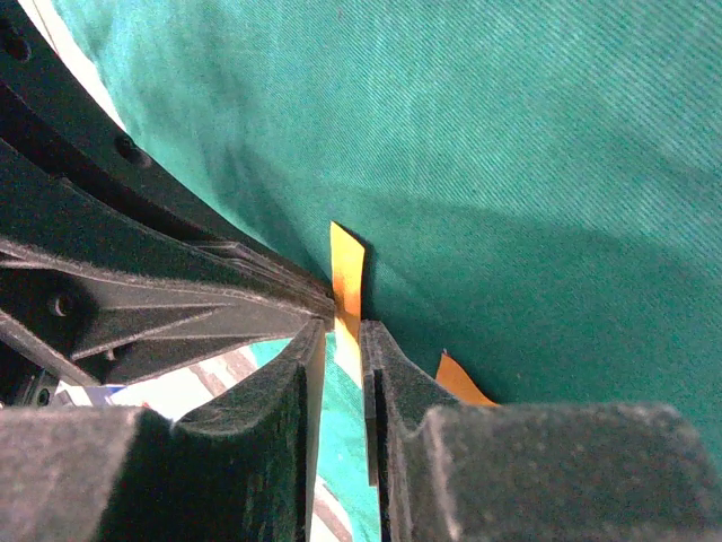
more distant of the spot at 548,297 / the spot at 61,285 - the spot at 61,285
sensor-to-spot at 170,247 distance - 11.6 cm
Distance (the spot at 548,297, the spot at 419,108) - 4.9 cm
distance camera to the spot at 612,267 - 8.1 cm
measured depth of the spot at 223,194 - 18.1 cm
foreground pick, the spot at 419,108 vs the spot at 207,258 - the spot at 419,108
